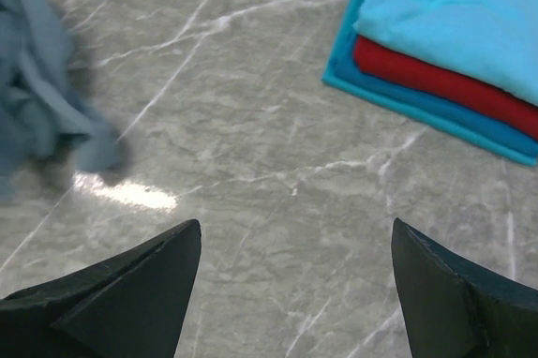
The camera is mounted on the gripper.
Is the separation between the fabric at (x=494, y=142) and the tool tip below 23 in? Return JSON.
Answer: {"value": true}
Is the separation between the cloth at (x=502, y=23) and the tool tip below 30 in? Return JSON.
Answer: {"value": true}
